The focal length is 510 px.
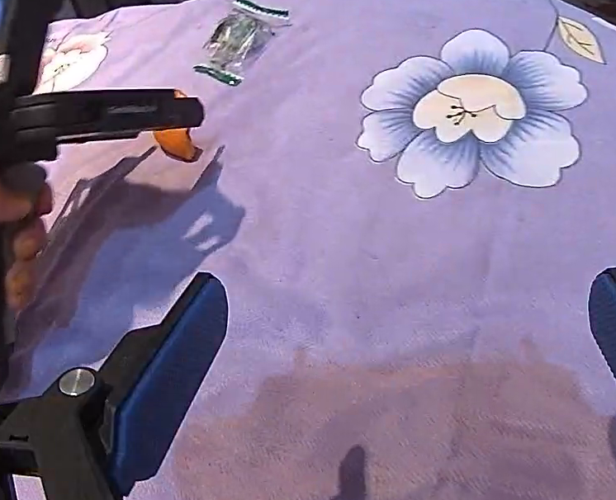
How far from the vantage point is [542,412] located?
167 mm

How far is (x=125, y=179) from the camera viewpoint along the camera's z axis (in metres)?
0.34

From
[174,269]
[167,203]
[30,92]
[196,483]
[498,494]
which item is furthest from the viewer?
[167,203]

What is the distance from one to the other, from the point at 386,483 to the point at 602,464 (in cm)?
7.5

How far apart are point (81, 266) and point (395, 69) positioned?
0.24 metres

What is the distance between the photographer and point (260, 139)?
12.93 inches

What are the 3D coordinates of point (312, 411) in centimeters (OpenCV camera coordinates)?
(0.0, 6.6, 20.1)

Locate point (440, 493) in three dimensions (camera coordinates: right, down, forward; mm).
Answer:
(41, 87, 159)

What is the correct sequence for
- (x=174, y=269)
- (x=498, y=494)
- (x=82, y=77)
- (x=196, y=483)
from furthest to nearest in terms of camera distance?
(x=82, y=77) > (x=174, y=269) > (x=196, y=483) > (x=498, y=494)

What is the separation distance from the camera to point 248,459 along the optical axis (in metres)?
0.19

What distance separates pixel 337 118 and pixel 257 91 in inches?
3.15

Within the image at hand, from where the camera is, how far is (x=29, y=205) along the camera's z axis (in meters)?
0.22

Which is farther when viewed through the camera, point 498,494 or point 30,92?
point 30,92

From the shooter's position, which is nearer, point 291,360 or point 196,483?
point 196,483

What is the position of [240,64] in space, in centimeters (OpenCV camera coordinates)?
(-5.8, -14.6, 39.2)

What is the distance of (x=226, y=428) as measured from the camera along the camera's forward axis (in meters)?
0.20

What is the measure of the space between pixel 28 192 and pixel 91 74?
0.948ft

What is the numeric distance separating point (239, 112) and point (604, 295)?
300mm

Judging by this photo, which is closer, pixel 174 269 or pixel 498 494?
pixel 498 494

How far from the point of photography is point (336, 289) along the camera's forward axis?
0.24 meters

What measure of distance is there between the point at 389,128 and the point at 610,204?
138mm

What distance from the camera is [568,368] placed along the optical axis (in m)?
0.17

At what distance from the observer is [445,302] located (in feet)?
0.71
